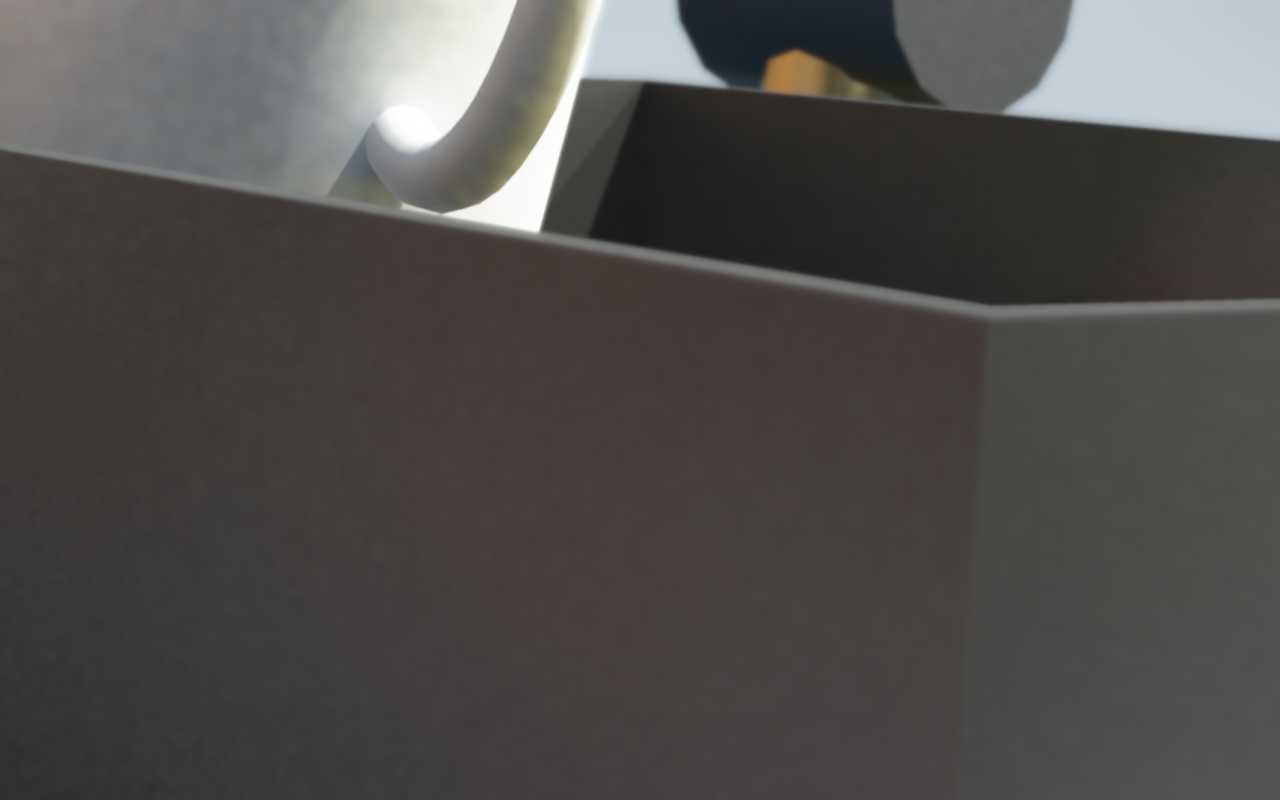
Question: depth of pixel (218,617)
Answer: Approximately 28.1 cm.

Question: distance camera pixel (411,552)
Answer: Approximately 25.5 cm.

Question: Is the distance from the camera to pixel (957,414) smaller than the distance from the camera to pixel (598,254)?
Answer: Yes.

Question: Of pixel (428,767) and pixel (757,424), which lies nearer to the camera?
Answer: Pixel (757,424).

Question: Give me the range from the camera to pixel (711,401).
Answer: Approximately 22.3 cm.

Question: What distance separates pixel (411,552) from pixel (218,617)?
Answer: Approximately 3.3 cm.

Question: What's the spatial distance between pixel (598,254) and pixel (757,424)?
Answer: Approximately 2.2 cm.

